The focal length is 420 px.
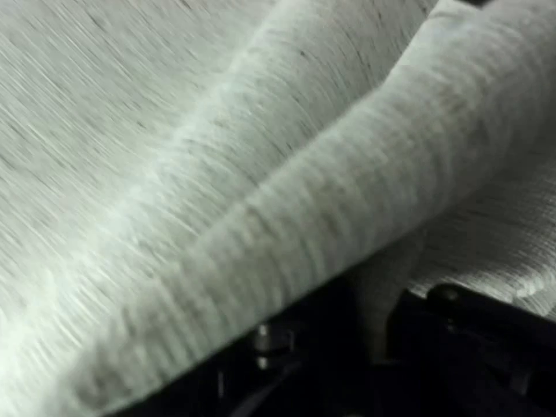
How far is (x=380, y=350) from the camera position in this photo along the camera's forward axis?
11.0cm

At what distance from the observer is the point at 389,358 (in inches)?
4.14

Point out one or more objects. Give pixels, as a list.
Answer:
- curtain (117,145)

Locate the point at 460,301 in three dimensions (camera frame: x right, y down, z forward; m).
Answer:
(0.050, 0.025, 0.120)

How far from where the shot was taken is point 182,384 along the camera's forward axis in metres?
0.088

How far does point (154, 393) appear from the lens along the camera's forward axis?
0.277 ft

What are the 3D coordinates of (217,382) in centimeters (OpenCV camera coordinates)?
(-1.5, 4.2, 10.1)

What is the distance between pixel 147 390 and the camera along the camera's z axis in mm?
85

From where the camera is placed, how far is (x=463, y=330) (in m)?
0.115

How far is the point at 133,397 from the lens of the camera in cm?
8.2

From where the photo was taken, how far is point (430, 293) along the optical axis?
0.412 feet

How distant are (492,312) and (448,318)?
11 mm
